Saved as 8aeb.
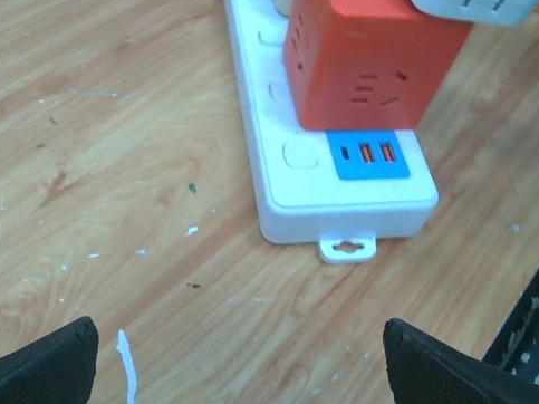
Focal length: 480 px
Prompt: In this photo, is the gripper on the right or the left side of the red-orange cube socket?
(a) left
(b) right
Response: (a) left

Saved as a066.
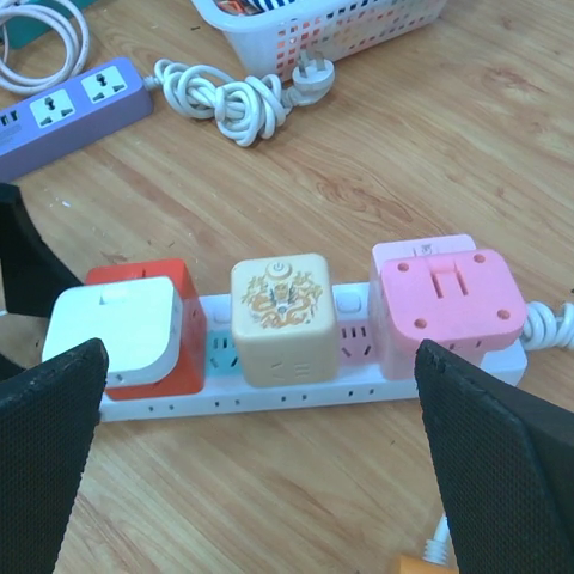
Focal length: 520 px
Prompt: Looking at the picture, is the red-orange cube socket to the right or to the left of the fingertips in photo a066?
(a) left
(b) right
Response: (a) left

